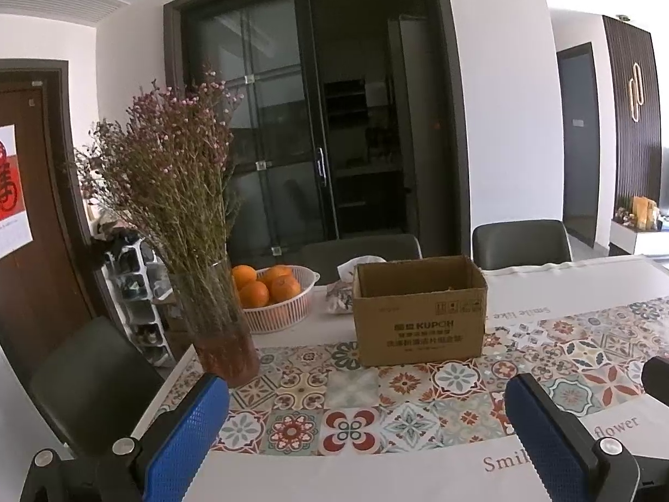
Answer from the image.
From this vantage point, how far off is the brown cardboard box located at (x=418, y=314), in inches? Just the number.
22.2
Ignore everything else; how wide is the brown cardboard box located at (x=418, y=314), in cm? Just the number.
23.1
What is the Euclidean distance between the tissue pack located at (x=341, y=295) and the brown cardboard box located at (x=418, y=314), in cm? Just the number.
28.5
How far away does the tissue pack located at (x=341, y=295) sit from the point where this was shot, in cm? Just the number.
80.7
